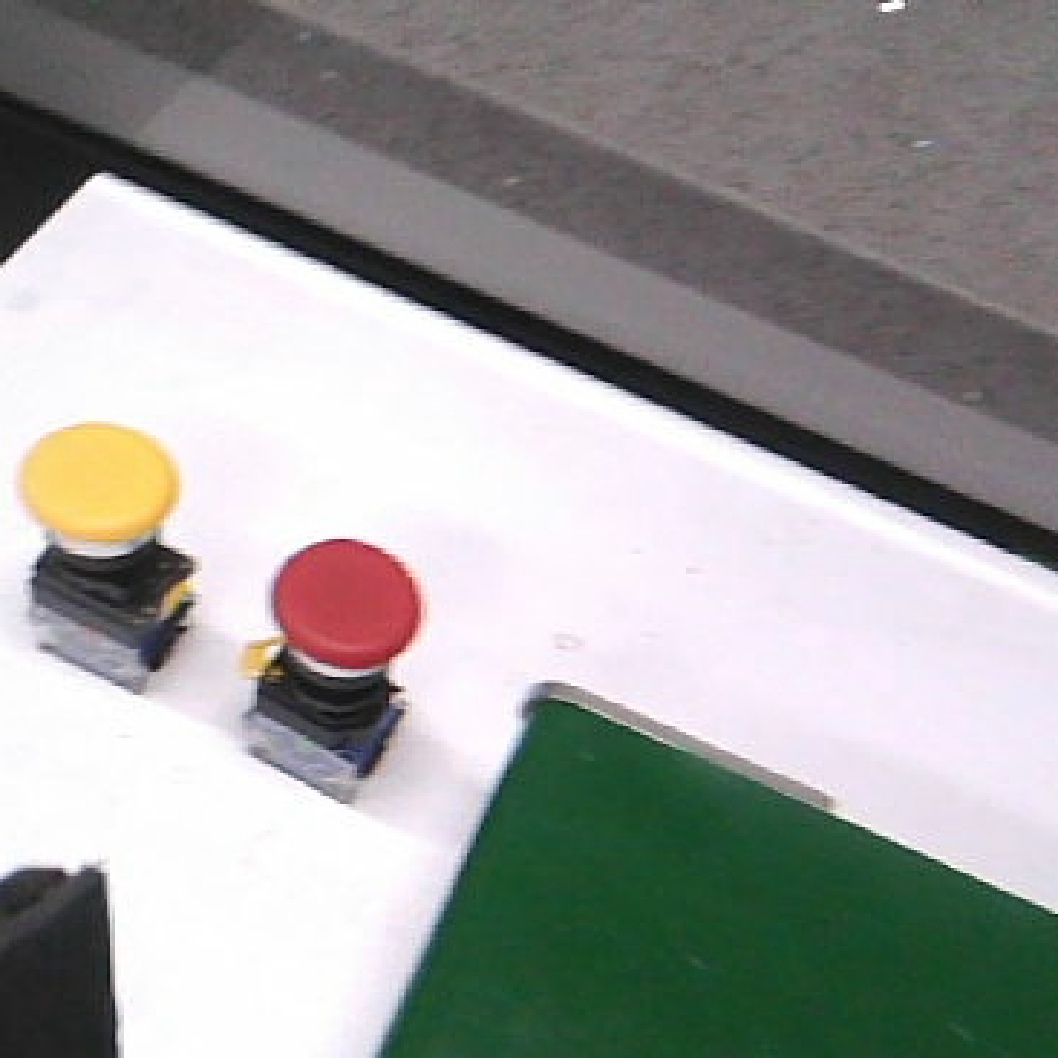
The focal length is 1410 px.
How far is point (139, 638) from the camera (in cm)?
38.5
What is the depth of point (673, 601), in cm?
46.9
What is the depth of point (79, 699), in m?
0.404
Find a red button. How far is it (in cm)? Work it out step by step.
Pixel: (347, 603)
Edges: (275, 605), (419, 605)
Size in the image = 419 - 275 = 144 px
True size: about 3.6 cm
Distance = focal length * true size / size in the image = 1410 * 3.6 / 144 = 35.2 cm
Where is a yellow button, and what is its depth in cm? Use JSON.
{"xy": [96, 482], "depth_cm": 35.7}
